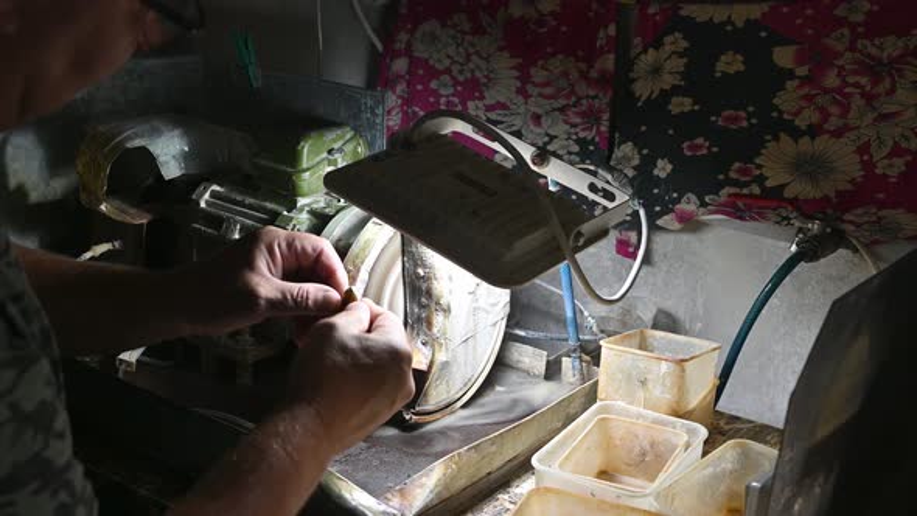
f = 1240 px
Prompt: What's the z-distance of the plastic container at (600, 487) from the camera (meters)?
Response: 1.10

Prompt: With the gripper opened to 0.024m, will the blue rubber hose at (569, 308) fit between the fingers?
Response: Yes

